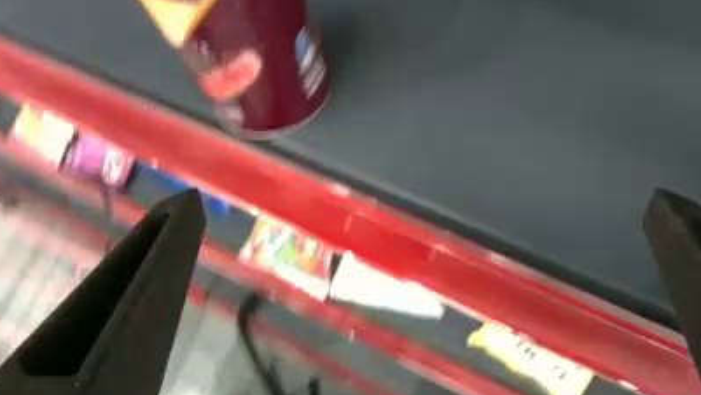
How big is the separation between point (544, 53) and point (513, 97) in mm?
31

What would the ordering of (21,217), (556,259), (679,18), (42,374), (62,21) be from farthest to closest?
(21,217) → (62,21) → (679,18) → (556,259) → (42,374)

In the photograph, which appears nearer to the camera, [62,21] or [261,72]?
[261,72]

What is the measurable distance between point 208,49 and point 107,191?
652 millimetres

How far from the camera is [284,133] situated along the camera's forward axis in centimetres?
29.1

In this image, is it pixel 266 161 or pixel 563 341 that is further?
pixel 266 161

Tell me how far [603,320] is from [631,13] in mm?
162

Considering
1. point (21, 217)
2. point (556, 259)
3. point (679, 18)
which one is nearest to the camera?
point (556, 259)

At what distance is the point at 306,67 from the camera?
0.27 metres

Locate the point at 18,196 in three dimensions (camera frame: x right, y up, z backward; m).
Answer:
(-0.782, -0.001, -1.405)

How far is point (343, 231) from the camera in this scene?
28.5 cm

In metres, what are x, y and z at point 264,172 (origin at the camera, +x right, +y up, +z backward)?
(-0.042, 0.012, -0.295)

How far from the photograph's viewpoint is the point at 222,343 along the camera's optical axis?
4.060 feet

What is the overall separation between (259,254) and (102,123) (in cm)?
39.9

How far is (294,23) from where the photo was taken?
24.4 cm

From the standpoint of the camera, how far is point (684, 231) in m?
0.11

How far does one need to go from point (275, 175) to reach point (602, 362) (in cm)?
17.4

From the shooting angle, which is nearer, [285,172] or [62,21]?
[285,172]

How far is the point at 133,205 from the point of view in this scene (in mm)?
805

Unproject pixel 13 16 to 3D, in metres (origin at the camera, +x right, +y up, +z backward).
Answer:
(-0.206, 0.111, -0.371)

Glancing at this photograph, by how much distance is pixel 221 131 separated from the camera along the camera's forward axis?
30.5 centimetres

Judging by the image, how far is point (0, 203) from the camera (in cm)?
141.5

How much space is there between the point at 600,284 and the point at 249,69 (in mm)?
172
